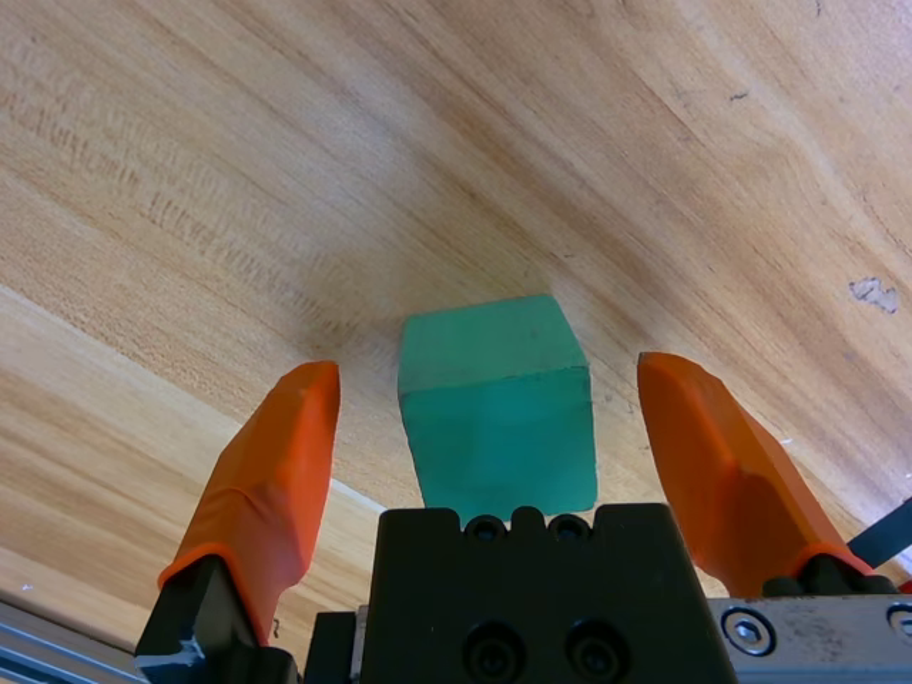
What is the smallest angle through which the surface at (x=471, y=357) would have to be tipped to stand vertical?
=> 0°
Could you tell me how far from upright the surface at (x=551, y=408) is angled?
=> 86°
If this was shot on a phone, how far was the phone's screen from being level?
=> 26°
